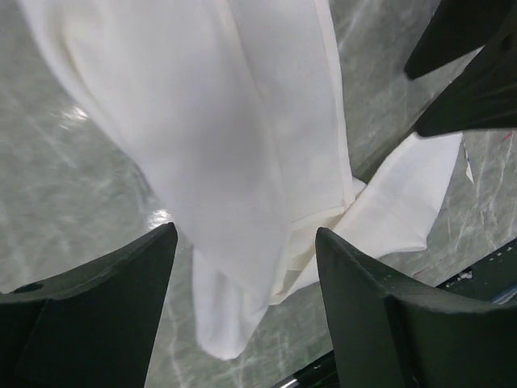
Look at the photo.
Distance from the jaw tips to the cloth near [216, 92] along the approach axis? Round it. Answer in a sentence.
Only counting the approach direction, the cloth near [216, 92] is forward of the fingertip plane by 13 cm.
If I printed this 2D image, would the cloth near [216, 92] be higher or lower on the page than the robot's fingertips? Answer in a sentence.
The cloth near [216, 92] is higher in the 2D image.
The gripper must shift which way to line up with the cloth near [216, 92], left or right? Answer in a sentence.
To line up with the cloth near [216, 92], the gripper must shift left.
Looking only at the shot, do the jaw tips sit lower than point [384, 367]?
No.
